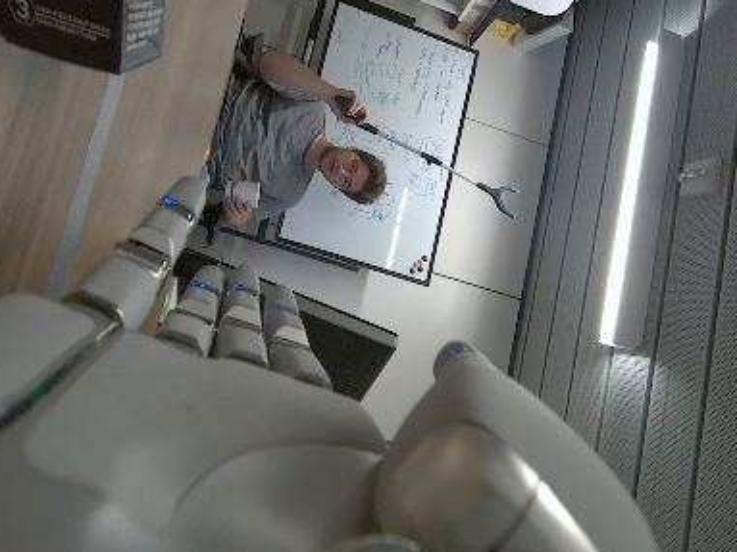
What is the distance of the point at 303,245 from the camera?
6.465 feet

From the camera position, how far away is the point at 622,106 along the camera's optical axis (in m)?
2.080

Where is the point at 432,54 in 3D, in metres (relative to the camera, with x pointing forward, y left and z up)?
(2.186, -0.317, 1.054)

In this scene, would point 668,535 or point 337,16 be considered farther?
point 337,16

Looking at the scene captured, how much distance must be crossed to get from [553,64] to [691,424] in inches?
75.83

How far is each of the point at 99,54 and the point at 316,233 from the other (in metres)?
1.857

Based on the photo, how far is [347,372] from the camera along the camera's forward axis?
72.7 cm

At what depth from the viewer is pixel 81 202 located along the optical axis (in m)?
0.224

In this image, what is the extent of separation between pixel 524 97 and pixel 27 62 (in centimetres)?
273.7

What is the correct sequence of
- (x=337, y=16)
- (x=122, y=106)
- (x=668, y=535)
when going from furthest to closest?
(x=337, y=16), (x=668, y=535), (x=122, y=106)

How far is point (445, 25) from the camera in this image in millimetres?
2468

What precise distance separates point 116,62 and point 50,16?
0.90 inches

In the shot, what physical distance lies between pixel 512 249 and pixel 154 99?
7.874 ft

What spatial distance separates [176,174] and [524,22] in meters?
2.637

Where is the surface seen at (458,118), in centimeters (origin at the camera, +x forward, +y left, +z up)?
(222.5, -45.7, 75.9)

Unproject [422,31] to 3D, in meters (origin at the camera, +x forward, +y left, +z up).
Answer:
(2.173, -0.267, 1.161)

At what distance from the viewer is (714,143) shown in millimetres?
1614

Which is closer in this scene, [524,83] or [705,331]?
[705,331]

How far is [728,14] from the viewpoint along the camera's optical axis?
165.7 centimetres

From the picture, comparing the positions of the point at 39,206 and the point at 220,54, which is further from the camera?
the point at 220,54

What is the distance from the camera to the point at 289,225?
195.8 centimetres

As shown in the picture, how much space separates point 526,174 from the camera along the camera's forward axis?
2.526 m

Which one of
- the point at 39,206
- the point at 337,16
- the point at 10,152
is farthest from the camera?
the point at 337,16
